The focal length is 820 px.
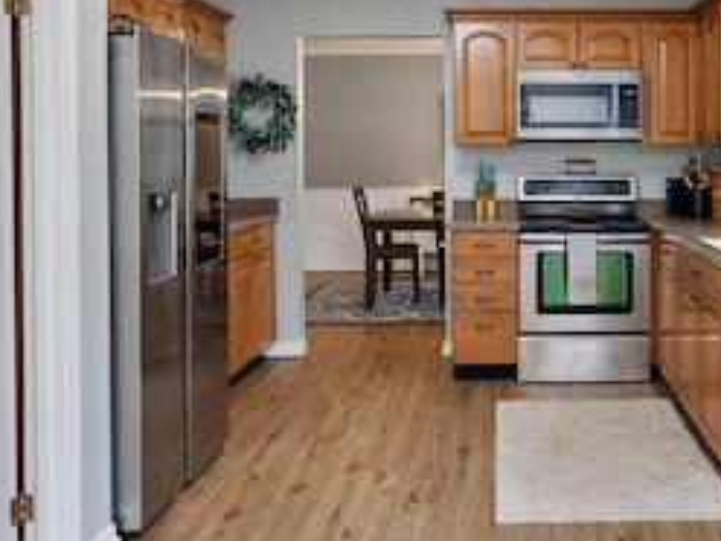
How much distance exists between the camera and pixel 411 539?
9.88 feet

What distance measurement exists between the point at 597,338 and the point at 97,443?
2.68 meters

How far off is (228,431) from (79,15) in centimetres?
208

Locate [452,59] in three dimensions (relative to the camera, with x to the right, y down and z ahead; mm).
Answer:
(576, -1318, 4971)

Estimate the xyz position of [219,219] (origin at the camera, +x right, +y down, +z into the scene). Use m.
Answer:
(-0.57, -0.24, 3.66)

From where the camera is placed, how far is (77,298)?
2.75 meters

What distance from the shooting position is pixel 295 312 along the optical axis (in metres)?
5.56

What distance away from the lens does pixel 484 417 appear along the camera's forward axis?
4.19 m

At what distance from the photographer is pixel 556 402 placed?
4.32 m

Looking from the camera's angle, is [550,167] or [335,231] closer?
[550,167]

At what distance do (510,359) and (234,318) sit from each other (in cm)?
155

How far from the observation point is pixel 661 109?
4668mm

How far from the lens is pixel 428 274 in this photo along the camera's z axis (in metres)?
8.18

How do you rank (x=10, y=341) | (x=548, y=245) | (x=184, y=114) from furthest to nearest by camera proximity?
(x=548, y=245)
(x=184, y=114)
(x=10, y=341)

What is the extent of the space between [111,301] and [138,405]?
1.22 ft

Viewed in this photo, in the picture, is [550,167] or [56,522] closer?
[56,522]

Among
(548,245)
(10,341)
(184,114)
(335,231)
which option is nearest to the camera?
(10,341)

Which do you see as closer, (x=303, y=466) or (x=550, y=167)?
(x=303, y=466)

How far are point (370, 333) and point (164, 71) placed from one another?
332cm

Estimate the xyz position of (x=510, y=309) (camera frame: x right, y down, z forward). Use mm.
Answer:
(874, 216, 4687)

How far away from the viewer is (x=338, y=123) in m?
8.83

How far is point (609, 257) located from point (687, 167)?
94 centimetres

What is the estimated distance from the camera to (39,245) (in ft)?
8.67
